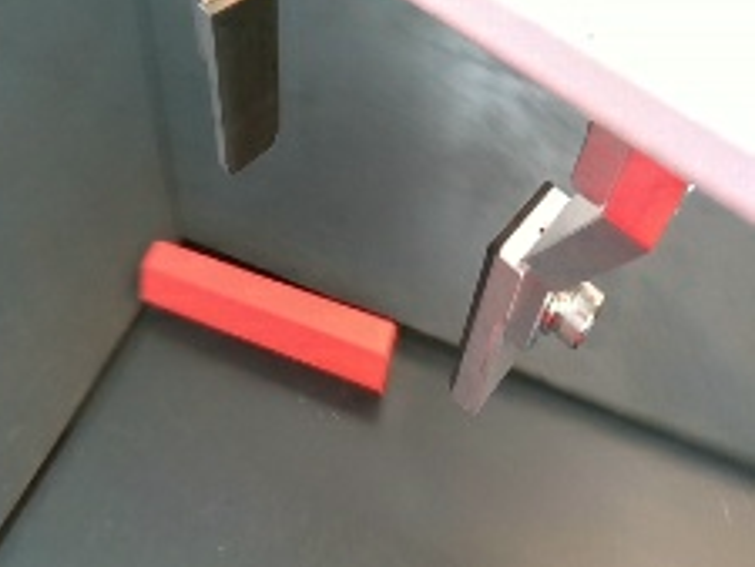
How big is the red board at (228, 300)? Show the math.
Real span ≈ 14.8 cm
Edges: (143, 270), (386, 357)
Span in the image = √((386 − 143)² + (357 − 270)²) = 258 px
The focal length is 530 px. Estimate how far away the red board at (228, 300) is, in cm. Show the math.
Depth = focal length × real span / span in the image = 530 × 14.8 / 258 = 30.4 cm
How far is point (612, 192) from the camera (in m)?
0.093
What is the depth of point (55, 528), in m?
0.262
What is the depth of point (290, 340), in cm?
29.4
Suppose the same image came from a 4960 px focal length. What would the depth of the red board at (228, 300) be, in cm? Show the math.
Depth = focal length × real span / span in the image = 4960 × 14.8 / 258 = 284.5 cm
